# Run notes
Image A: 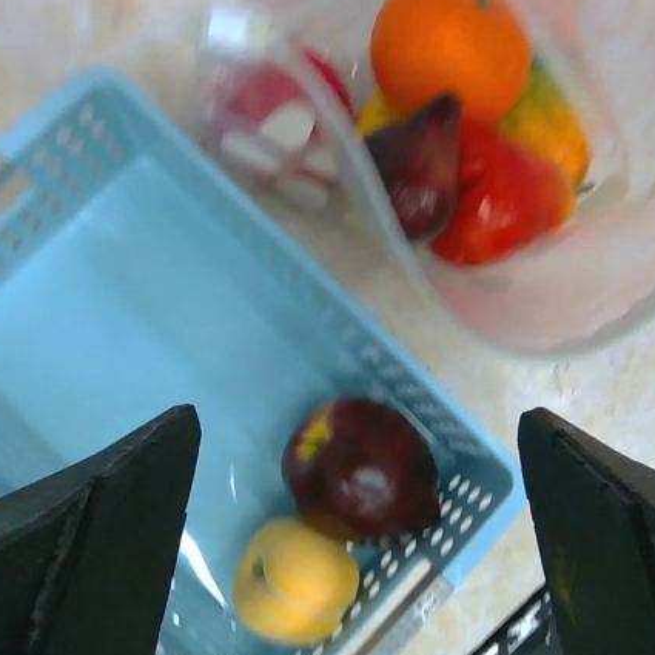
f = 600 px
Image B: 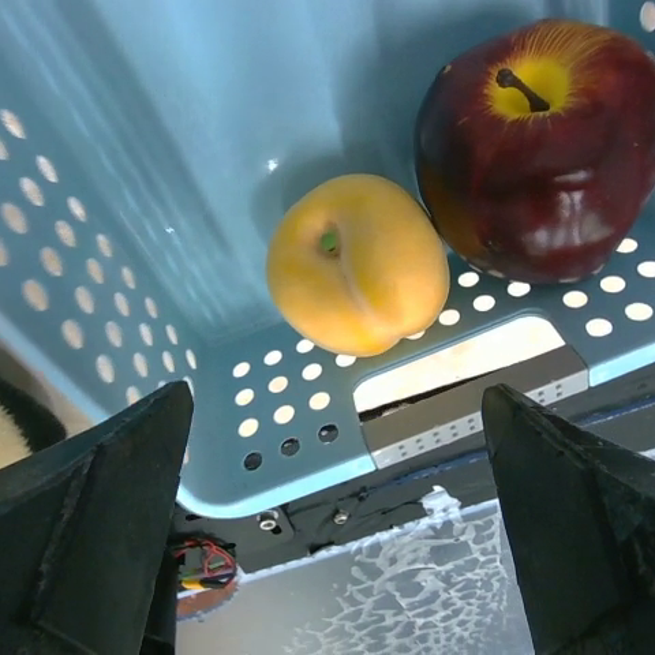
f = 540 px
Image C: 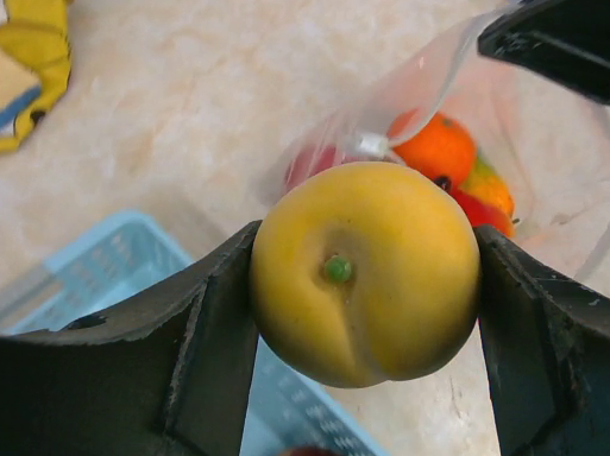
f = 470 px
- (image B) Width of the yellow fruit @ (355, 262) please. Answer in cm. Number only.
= 5.8
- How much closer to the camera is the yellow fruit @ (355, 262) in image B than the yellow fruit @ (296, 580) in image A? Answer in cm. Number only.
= 13.2
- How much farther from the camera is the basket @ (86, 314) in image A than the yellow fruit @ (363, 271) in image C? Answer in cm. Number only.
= 24.7
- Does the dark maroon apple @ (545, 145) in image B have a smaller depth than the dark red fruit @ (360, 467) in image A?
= yes
